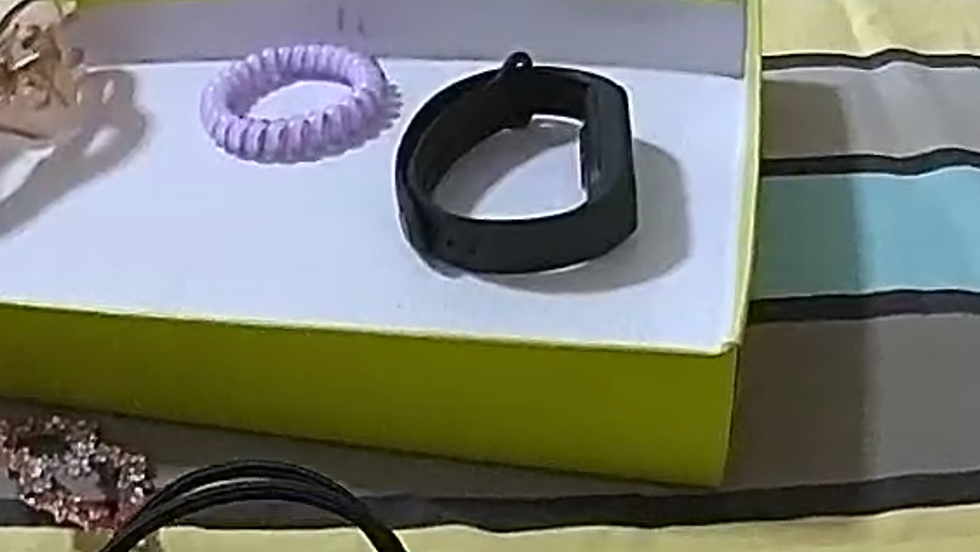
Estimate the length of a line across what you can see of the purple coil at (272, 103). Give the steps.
Physical span ~ 5.3 cm
Endpoints: (200, 108), (392, 97)
Span in the image = sqrt((392 - 200)**2 + (108 - 97)**2) = 192 px
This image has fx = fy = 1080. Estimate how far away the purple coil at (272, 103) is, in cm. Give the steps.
Depth = focal length * physical span / span in the image = 1080 * 5.3 / 192 = 29.8 cm
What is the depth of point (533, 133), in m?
0.266
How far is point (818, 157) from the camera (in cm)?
25.0
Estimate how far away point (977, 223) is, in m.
0.227
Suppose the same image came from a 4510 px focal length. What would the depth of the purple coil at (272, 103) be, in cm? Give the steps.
Depth = focal length * physical span / span in the image = 4510 * 5.3 / 192 = 124.5 cm
